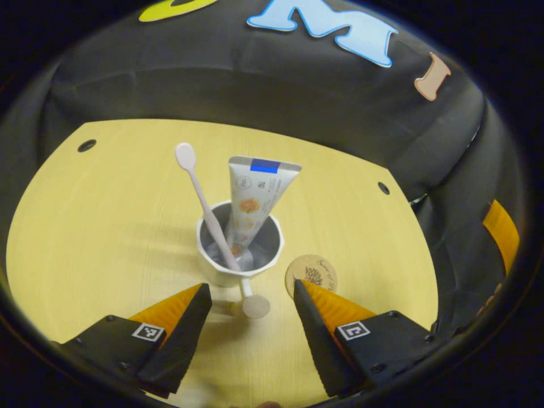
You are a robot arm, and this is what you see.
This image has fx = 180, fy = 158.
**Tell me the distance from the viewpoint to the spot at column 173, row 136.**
About 384 mm.

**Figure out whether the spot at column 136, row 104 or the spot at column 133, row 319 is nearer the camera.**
The spot at column 133, row 319.

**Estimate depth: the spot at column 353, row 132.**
About 538 mm.

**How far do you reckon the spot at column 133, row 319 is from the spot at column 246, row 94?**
About 536 mm.

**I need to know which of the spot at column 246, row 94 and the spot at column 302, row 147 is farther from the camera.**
The spot at column 302, row 147.

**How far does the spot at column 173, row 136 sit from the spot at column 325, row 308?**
About 489 mm.

